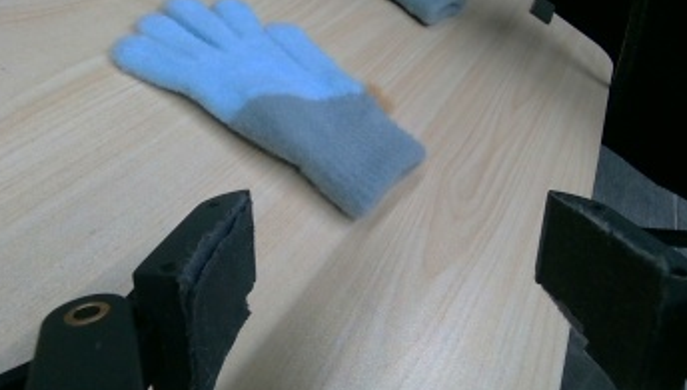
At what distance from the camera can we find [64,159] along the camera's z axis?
0.149m

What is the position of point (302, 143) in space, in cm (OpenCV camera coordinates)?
(-1.6, -2.0, 17.1)

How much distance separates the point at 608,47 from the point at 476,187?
325 mm

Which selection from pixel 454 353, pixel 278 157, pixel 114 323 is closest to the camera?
pixel 114 323

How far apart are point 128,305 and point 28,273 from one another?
0.267 feet

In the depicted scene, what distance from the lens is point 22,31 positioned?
0.562ft

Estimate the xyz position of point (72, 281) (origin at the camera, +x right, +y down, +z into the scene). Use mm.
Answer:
(-79, 25, 129)

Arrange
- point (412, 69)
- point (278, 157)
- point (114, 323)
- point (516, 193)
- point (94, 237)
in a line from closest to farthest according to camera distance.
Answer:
point (114, 323) < point (94, 237) < point (278, 157) < point (516, 193) < point (412, 69)

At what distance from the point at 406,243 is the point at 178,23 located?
14.3 cm

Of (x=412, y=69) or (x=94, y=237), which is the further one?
(x=412, y=69)

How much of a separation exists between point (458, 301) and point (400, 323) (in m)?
0.030

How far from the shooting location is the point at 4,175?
139 mm

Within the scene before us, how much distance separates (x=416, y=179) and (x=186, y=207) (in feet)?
0.343

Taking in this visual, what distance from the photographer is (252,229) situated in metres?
0.098

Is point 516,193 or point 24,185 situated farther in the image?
point 516,193

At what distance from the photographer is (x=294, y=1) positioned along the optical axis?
0.253 metres

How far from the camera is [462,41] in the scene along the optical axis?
0.995 ft

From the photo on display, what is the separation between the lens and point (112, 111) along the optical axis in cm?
16.6

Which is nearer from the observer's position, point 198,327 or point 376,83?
point 198,327

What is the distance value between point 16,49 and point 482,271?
0.672 ft

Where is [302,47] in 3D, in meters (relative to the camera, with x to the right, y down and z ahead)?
(-0.020, -0.074, 0.218)

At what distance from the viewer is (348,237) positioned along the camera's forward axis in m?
0.173

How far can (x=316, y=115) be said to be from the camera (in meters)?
0.183
